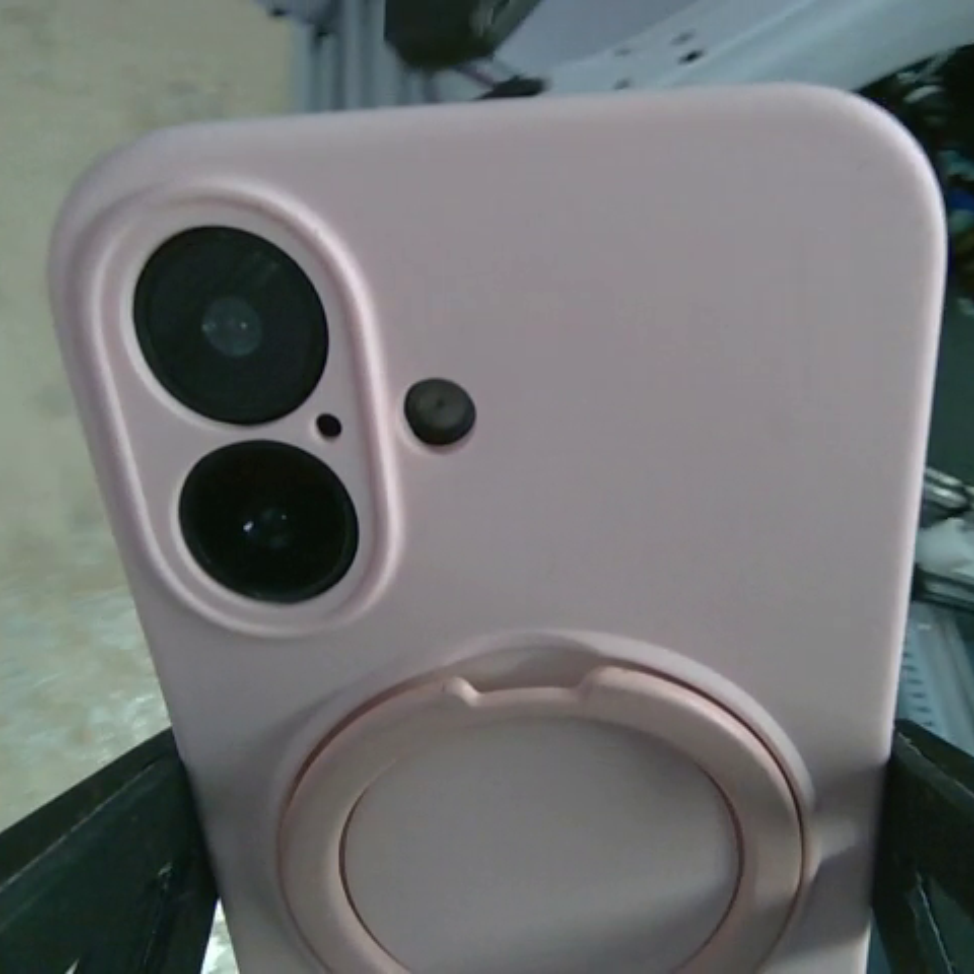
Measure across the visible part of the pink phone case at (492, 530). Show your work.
Physical size ≈ 7.1 cm
Endpoints: (114, 530), (914, 530)
Size in the image = 914 - 114 = 800 px
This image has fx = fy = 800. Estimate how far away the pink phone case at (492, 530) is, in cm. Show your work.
Depth = focal length * physical size / size in the image = 800 * 7.1 / 800 = 7.1 cm
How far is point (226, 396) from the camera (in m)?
0.064
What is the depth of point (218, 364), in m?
0.063
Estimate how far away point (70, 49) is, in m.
0.404
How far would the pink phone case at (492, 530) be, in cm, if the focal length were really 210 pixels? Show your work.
Depth = focal length * physical size / size in the image = 210 * 7.1 / 800 = 1.9 cm
